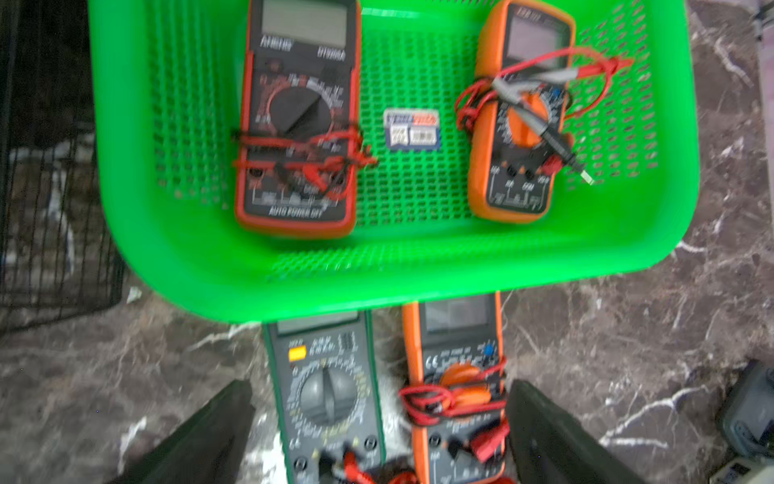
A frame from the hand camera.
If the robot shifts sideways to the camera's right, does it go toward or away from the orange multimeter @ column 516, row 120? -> Toward.
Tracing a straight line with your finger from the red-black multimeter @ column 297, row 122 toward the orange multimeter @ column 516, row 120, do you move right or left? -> Right.
